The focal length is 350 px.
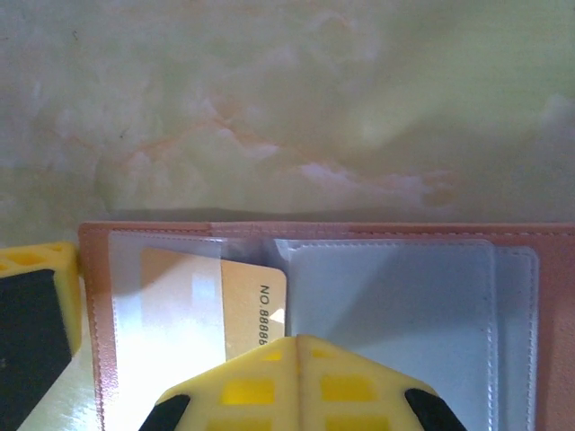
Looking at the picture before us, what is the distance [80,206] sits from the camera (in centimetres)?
13.7

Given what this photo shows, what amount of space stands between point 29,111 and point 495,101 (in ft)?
0.551

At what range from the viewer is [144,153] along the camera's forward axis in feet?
0.404

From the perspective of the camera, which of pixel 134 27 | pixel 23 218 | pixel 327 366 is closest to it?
pixel 327 366

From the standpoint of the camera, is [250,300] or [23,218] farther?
[23,218]

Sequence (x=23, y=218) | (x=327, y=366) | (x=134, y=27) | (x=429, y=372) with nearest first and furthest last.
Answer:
(x=327, y=366)
(x=429, y=372)
(x=134, y=27)
(x=23, y=218)

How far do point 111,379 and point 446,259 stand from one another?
133 millimetres

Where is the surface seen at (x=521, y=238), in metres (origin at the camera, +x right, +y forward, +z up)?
(0.056, 0.084, -0.005)

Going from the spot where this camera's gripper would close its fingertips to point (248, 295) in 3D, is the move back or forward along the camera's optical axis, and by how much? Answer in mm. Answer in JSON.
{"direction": "forward", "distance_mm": 18}

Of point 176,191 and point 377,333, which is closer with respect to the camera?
point 377,333

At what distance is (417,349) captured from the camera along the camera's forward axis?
9.5 centimetres

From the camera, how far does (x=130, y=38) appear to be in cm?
12.1

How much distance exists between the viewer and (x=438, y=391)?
94 mm

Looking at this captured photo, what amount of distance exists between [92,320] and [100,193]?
0.050 m

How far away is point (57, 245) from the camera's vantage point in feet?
0.418

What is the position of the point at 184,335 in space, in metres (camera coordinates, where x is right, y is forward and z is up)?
(-0.037, 0.122, -0.042)

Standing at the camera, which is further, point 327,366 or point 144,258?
point 144,258

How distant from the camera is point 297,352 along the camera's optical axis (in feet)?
0.263

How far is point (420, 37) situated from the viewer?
8.9cm

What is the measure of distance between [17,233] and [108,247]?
5.7 cm

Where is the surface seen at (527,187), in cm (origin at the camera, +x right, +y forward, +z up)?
(5.8, 8.4, 0.7)

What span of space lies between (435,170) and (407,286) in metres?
0.032

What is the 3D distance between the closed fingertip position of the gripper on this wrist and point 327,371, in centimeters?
2.2

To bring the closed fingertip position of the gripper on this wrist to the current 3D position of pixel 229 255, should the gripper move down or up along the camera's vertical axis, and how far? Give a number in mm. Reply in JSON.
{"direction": "up", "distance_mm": 24}

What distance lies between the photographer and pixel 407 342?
9.5cm

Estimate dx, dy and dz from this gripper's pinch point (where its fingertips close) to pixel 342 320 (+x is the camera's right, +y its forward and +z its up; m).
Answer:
(0.014, 0.009, 0.006)

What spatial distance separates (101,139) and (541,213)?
142mm
